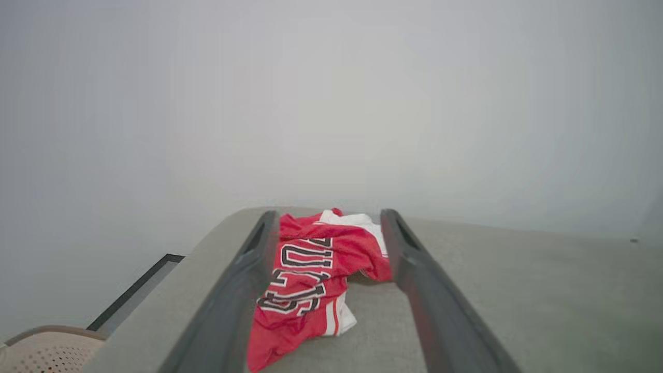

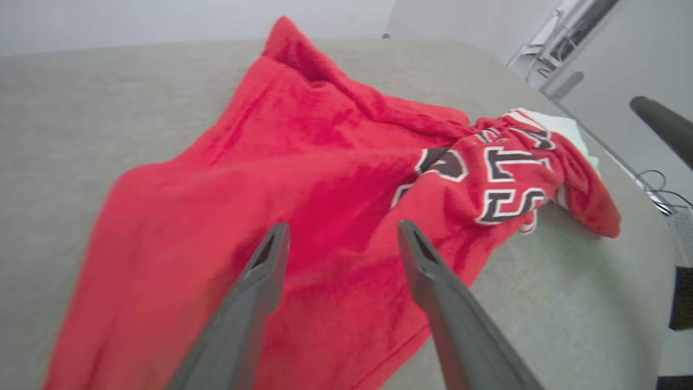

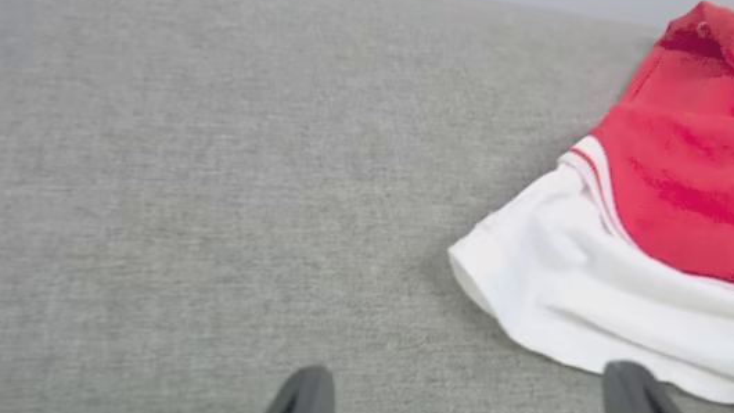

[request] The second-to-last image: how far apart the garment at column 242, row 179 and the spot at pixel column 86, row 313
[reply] 3.1 in
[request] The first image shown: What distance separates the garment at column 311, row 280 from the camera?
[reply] 10.4 in
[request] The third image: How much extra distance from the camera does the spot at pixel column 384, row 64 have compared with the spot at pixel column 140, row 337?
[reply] 4.1 in
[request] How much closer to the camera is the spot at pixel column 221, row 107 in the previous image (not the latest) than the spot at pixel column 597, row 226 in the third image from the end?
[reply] 15.7 in
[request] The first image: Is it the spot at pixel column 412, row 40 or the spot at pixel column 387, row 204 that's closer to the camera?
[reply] The spot at pixel column 412, row 40
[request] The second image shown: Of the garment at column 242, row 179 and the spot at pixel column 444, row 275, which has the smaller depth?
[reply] The spot at pixel column 444, row 275
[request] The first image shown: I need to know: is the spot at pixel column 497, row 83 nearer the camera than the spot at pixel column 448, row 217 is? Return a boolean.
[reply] True
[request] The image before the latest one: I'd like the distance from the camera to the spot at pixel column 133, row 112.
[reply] 7.5 in
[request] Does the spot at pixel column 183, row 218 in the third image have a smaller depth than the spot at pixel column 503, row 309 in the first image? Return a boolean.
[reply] True
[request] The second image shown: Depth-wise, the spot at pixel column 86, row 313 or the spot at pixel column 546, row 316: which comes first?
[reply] The spot at pixel column 86, row 313
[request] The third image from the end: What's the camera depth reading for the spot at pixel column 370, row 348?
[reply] 10.2 in
